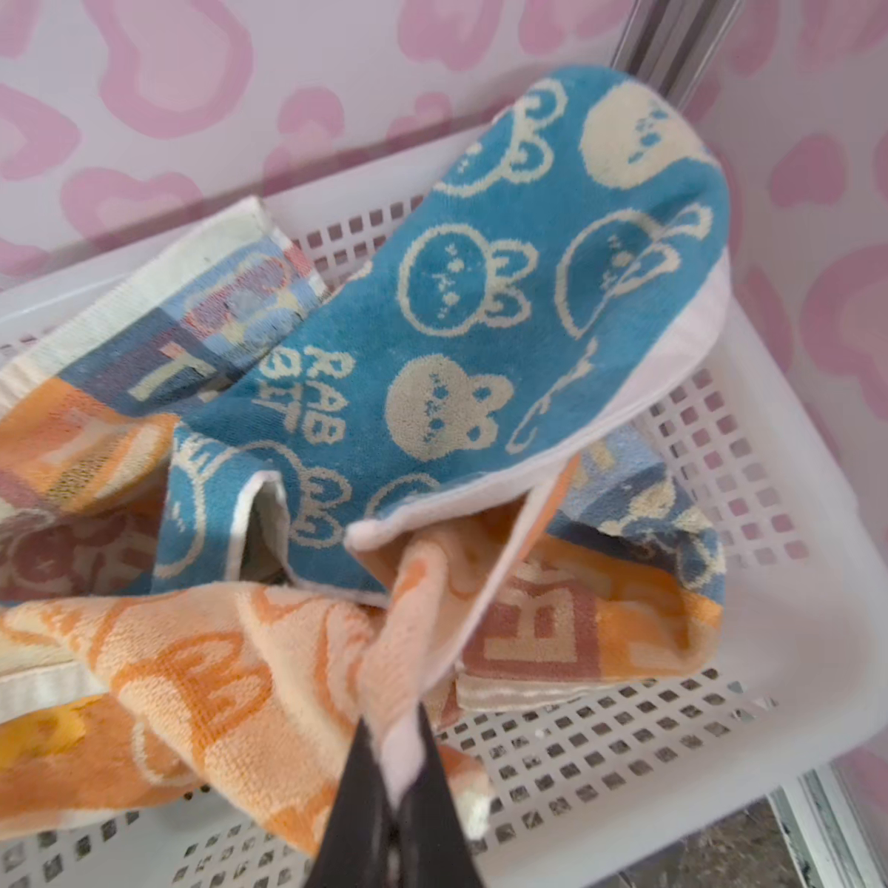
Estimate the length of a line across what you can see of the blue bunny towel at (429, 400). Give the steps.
True size ≈ 24.2 cm
Edges: (272, 551), (701, 143)
Size in pixels = sqrt((701 - 272)^2 + (551 - 143)^2) = 592 px
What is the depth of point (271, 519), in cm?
22.6
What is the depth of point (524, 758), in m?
0.199
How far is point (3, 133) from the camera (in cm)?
22.5
